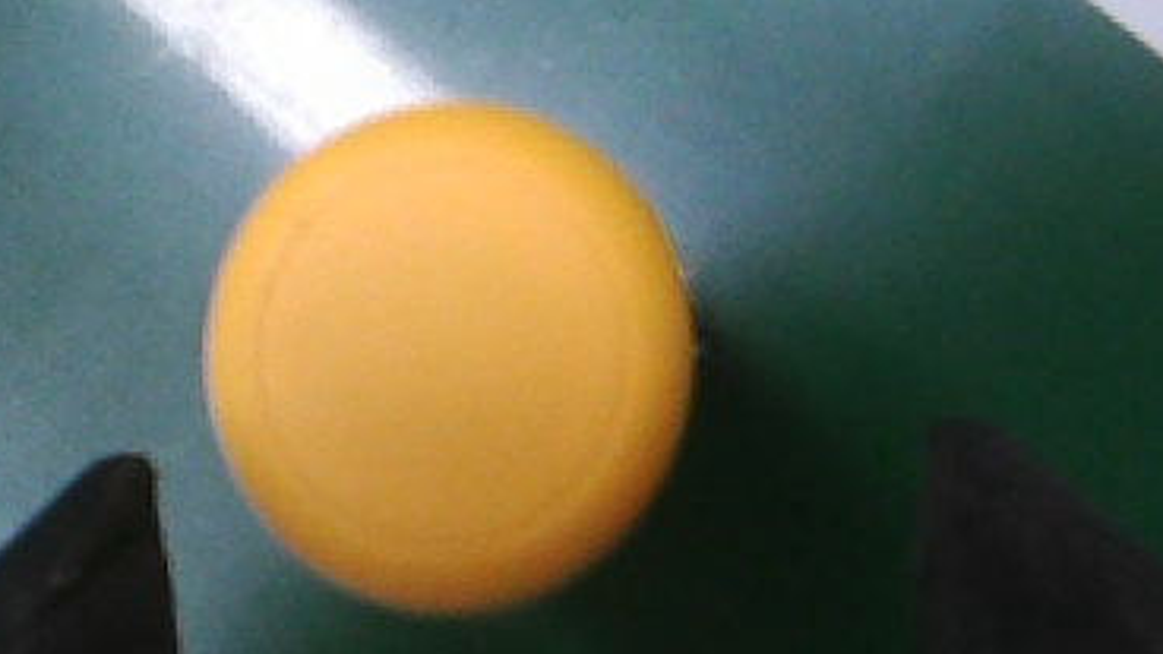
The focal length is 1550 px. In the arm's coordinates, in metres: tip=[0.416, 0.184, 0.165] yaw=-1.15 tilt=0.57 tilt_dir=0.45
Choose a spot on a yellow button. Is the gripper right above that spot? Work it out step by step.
Yellow button: pixel (450, 352)
Where the gripper would land: (566, 563)
Error right in the picture ≈ -0.009 m
Error up in the picture ≈ 0.017 m
Picture right, in the arm's axes = (cos(yaw), sin(yaw)) = (cos(-1.15), sin(-1.15)) = (0.408, -0.913)
Picture up, in the arm's axes = (-sin(yaw), cos(yaw)) = (0.913, 0.408)
Move = error right * picture right + error up * picture up = -0.009 * (0.408, -0.913) + 0.017 * (0.913, 0.408) = (0.012, 0.015) m
Goal = tip + move = (0.416, 0.184) + (0.012, 0.015) = (0.428, 0.199) m
Length of the move = sqrt(0.012^2 + 0.015^2) = 0.019 m
Lined up (within 0.02 m)? 0.019 < 0.02, so yes
